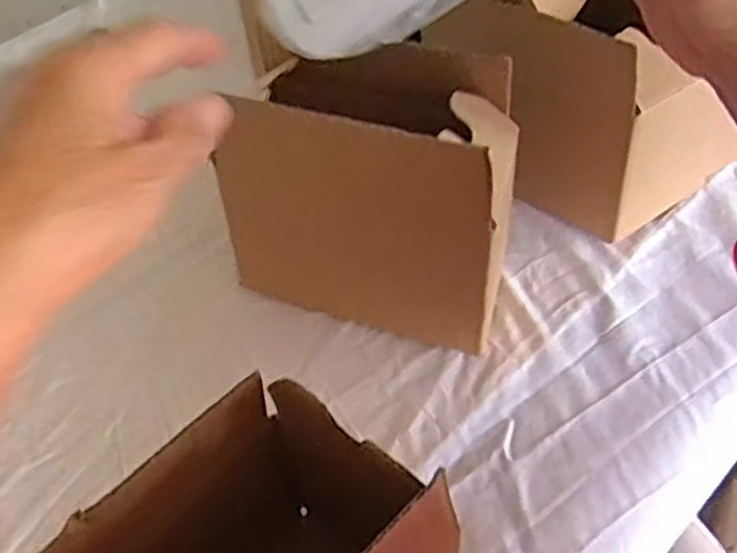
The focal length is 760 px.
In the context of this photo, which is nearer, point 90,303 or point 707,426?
point 707,426

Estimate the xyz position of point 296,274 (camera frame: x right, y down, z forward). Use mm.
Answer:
(-48, -2, 506)

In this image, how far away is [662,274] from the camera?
53.5 centimetres

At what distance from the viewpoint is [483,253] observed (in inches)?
16.53

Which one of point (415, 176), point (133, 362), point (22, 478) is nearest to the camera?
point (415, 176)

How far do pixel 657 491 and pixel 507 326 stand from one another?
13.3 cm

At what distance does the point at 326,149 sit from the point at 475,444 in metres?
0.196

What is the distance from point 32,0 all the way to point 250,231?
241.9 centimetres

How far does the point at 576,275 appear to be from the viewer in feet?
1.753

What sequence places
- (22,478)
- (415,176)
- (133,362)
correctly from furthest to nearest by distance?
(133,362) > (22,478) > (415,176)

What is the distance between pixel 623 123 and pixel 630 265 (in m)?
0.118

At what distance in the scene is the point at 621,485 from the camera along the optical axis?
0.445 meters

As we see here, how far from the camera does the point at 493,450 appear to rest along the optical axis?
457 mm

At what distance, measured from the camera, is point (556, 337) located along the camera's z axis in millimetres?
506

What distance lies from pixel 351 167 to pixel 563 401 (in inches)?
7.85

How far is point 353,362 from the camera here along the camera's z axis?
49.9 centimetres

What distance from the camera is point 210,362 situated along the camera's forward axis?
20.17 inches

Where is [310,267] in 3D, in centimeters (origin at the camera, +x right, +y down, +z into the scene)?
(-3.8, -0.6, 49.5)

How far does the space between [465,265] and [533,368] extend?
102 millimetres

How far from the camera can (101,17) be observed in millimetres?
851

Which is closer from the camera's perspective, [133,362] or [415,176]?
[415,176]

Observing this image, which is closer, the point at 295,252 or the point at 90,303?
the point at 295,252

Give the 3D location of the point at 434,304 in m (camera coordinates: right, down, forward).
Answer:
(0.040, 0.017, 0.471)
